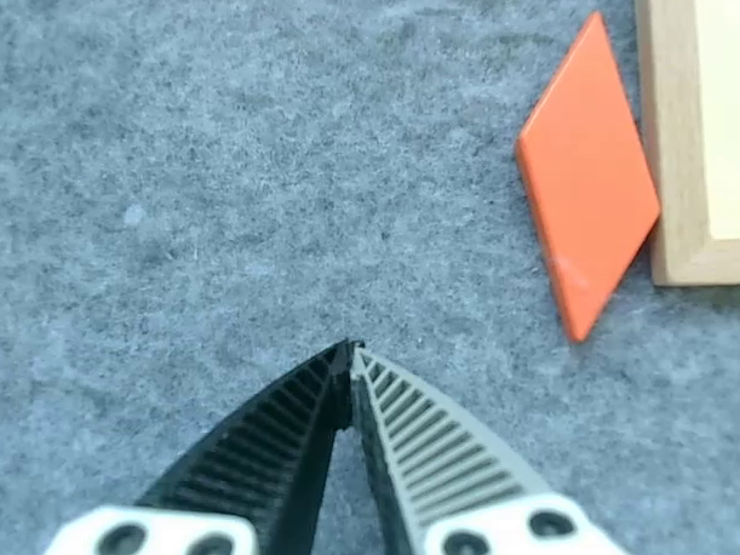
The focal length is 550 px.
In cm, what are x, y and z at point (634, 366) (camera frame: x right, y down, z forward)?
(5.9, 2.0, 12.3)

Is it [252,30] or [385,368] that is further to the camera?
[252,30]

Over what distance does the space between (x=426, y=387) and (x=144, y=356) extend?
0.073 metres

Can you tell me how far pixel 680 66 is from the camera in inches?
4.80

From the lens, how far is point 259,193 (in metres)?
0.136

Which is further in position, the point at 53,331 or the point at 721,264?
the point at 53,331

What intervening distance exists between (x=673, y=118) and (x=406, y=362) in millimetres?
81

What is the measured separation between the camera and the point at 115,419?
136 millimetres

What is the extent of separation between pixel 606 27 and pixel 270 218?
0.093m

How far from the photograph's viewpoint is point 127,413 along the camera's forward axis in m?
0.136

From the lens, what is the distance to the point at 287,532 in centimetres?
8.7

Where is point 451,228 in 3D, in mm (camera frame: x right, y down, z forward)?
(19, -12, 131)

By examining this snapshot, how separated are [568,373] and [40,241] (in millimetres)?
135

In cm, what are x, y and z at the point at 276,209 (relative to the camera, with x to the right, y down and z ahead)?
(-2.3, -1.7, 13.6)

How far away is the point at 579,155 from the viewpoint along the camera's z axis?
12.0 cm

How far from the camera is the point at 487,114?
13.2 centimetres

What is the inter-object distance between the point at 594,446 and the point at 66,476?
126 mm

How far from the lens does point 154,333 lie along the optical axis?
5.37 inches

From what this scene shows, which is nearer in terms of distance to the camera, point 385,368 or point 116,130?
point 385,368

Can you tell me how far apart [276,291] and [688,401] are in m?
0.097

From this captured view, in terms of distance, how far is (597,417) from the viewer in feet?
0.404
